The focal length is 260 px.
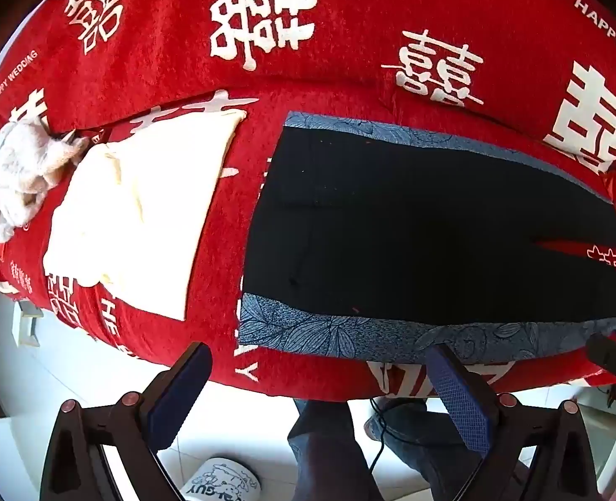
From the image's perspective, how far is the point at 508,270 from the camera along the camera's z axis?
27.8 cm

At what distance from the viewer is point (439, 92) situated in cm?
35.5

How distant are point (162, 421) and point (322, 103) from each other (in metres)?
0.498

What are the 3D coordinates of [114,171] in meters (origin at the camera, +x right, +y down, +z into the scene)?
(-0.398, -0.169, 0.404)

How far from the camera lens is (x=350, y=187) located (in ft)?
1.101

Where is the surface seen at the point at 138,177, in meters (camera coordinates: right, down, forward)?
(-0.314, -0.140, 0.390)

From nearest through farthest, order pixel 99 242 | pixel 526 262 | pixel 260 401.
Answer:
1. pixel 526 262
2. pixel 99 242
3. pixel 260 401

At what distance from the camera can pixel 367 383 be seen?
12.15 inches

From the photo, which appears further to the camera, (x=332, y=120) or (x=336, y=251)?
(x=332, y=120)

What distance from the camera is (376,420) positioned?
60.6 cm

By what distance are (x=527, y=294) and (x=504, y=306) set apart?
4.8cm

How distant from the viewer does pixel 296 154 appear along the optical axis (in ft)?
1.175

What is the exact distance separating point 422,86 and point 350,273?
361 millimetres

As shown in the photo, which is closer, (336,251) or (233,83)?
(336,251)

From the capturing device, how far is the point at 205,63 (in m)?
0.363

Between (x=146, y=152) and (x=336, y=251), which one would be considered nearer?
(x=336, y=251)

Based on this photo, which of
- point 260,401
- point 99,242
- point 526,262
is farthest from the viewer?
point 260,401

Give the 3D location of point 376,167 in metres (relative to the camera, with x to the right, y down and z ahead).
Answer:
(0.098, -0.121, 0.350)

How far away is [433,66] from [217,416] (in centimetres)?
110.6

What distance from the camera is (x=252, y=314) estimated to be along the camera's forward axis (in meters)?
0.281

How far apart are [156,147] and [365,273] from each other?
439 mm

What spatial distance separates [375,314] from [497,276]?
0.592 ft

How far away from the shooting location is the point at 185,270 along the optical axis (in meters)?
0.327
